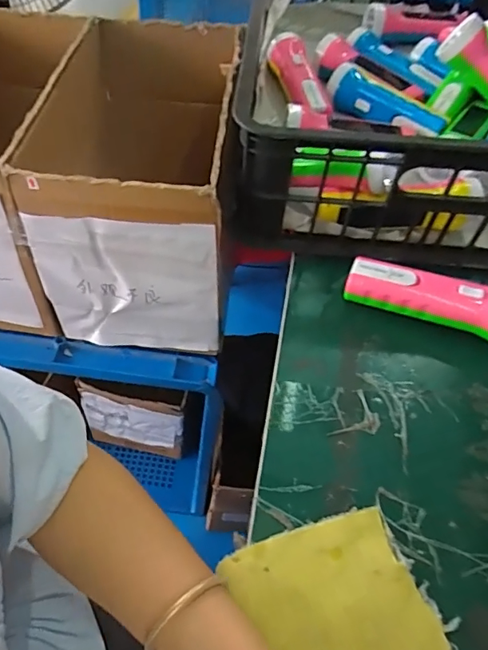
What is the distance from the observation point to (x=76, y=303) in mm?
595

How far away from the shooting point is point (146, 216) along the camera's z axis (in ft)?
1.573

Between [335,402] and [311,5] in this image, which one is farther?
[311,5]

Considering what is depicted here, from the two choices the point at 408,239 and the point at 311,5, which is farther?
the point at 311,5

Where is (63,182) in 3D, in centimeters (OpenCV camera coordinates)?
(-17.3, -13.6, 45.9)

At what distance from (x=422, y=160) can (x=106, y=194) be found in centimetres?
28.5

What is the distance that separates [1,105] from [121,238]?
18.51 inches

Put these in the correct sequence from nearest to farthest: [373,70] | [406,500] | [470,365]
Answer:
[406,500] → [470,365] → [373,70]

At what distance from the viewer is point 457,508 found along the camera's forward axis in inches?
14.53

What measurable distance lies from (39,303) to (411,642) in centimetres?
52.9

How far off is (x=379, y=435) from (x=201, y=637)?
0.222m

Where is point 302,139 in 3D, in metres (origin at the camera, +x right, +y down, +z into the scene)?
(0.048, -0.155, 0.427)

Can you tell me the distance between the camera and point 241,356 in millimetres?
972

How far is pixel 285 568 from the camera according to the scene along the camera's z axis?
328 millimetres

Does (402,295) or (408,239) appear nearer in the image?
(402,295)

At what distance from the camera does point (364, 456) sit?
389 mm

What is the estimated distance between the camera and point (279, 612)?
0.312 meters

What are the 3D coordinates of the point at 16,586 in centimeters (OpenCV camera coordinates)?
(-17.0, 19.6, 33.2)

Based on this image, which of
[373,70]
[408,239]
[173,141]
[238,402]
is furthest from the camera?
[238,402]

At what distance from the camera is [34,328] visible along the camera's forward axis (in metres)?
0.637

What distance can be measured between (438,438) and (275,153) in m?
0.282

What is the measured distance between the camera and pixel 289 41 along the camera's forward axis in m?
0.703

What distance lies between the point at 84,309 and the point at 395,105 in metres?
0.478
